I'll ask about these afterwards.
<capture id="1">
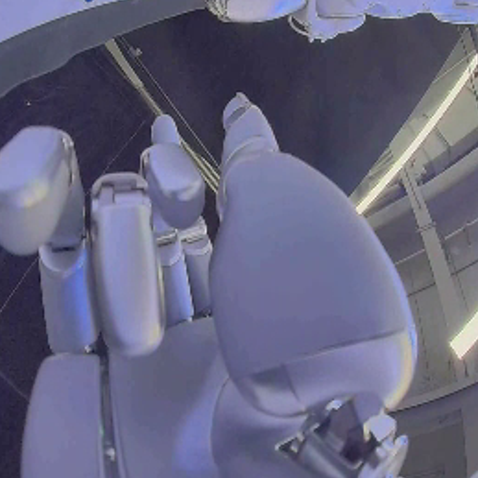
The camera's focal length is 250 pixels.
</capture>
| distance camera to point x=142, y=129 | 82.9 cm. |
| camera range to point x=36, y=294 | 53.3 cm. |
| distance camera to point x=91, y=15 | 22.0 cm. |
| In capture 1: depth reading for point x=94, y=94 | 65.2 cm. |
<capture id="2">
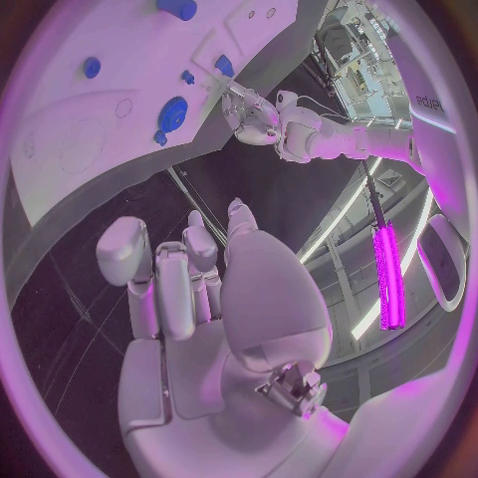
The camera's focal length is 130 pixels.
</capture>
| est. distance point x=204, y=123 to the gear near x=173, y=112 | 18.7 cm. |
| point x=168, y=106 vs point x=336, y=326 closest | Point x=168, y=106. |
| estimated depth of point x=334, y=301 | 193.1 cm. |
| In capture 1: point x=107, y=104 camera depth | 69.7 cm. |
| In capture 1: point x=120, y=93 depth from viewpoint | 73.7 cm. |
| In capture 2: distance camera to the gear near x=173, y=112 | 17.7 cm. |
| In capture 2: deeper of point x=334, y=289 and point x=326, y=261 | Point x=326, y=261. |
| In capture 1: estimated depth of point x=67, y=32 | 20.3 cm. |
